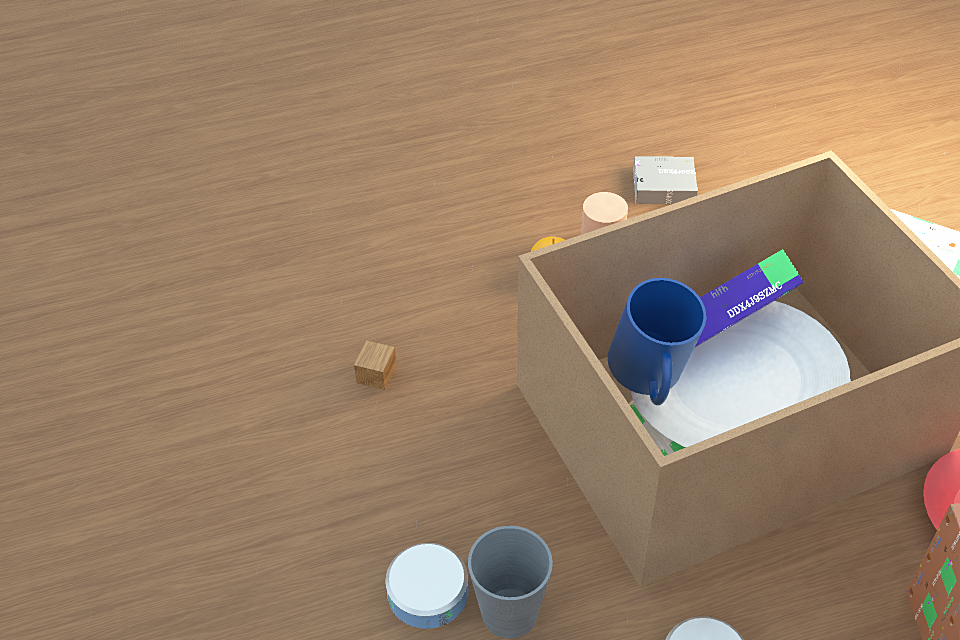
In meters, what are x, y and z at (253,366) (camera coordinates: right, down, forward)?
(-0.277, 0.057, 1.475)

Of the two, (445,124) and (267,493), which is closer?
(267,493)

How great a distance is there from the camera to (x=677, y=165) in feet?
5.48

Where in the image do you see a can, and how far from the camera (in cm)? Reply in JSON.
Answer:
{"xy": [427, 585], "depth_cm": 123.2}

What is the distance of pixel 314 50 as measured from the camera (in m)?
1.90

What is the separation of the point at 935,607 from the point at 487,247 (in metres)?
0.72

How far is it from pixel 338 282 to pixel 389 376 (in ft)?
0.59

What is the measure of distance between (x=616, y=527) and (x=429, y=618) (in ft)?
0.72

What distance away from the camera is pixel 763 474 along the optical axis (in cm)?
120.3

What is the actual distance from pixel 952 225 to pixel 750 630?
2.263 feet

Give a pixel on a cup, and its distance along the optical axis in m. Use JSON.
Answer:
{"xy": [510, 574], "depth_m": 1.246}

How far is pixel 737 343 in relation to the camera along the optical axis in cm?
138.4

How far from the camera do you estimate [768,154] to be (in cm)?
172.1

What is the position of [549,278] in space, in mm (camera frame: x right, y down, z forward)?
(76, -45, 1318)

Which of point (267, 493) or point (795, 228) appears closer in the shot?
point (267, 493)

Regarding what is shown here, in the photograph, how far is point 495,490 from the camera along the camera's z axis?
1349mm

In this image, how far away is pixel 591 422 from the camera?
1.24 m

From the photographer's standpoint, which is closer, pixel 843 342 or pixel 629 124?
pixel 843 342

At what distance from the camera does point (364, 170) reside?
1712 mm
